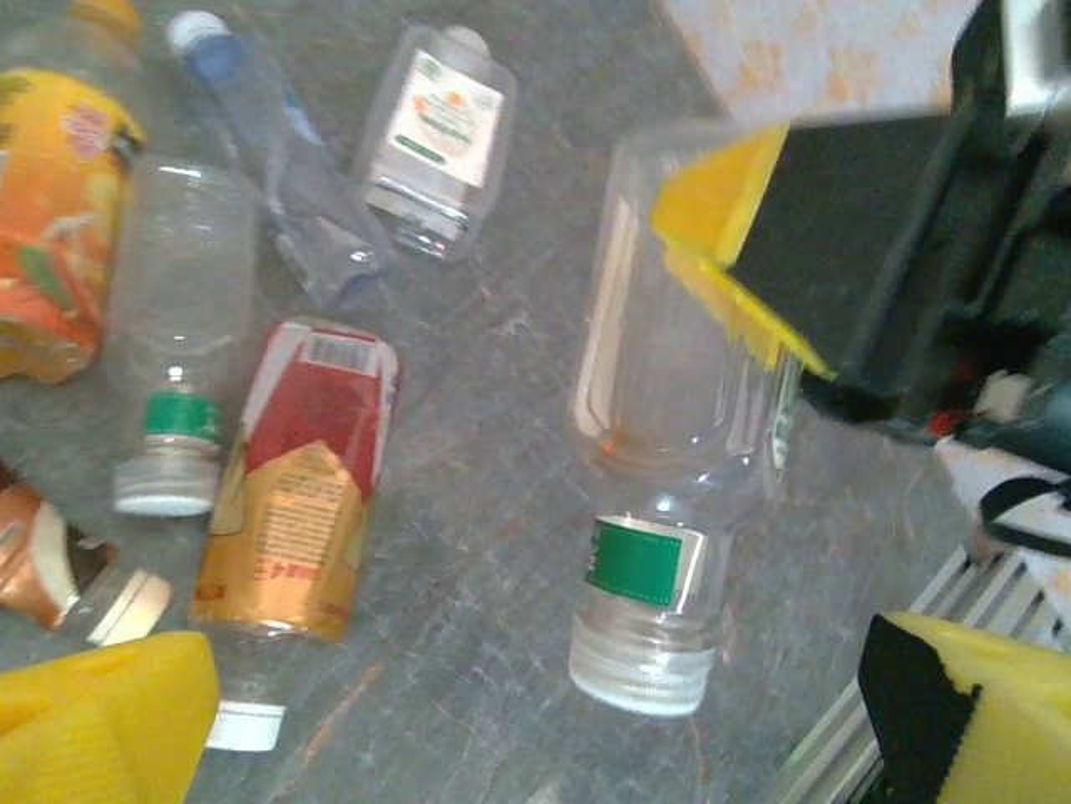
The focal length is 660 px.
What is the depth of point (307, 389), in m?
0.294
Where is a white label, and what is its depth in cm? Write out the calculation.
Position in the image: (444, 121)
Edge pixels: (402, 96), (492, 141)
Size in pixels = sqrt((492 - 402)^2 + (141 - 96)^2) = 101 px
Real size ≈ 6.0 cm
Depth = focal length * real size / size in pixels = 660 * 6.0 / 101 = 39.2 cm
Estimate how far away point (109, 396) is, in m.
0.312
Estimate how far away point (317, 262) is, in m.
0.340
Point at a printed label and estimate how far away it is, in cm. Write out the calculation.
Position in the image: (69, 141)
Edge pixels: (71, 79), (71, 372)
Size in pixels = 372 - 79 = 293 px
Real size ≈ 13.2 cm
Depth = focal length * real size / size in pixels = 660 * 13.2 / 293 = 29.7 cm
